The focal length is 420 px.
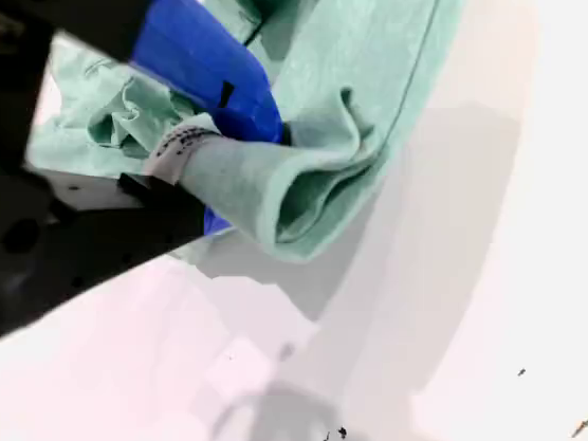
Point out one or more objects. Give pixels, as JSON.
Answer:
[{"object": "small white label", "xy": [175, 146]}, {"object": "tshirt", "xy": [360, 51]}]

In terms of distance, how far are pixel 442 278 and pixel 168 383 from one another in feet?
0.452

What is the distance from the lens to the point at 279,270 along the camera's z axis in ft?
0.586

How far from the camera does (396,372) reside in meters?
0.144

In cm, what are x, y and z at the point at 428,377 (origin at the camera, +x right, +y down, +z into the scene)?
(4.5, 5.2, 13.7)

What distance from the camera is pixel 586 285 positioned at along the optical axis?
4.64 inches

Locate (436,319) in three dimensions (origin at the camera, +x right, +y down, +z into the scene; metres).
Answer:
(0.048, 0.033, 0.140)

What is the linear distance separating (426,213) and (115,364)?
17.9cm

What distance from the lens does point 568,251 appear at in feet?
0.400

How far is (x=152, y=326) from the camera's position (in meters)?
0.214

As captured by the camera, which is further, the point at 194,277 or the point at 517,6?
the point at 194,277

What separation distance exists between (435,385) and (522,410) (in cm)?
2.6

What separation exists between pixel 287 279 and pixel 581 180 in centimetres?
11.0

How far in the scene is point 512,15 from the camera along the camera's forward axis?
5.76 inches

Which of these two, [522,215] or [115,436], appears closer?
[522,215]

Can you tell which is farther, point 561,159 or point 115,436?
point 115,436

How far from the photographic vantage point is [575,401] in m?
0.113

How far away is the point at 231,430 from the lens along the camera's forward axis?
17.6 centimetres
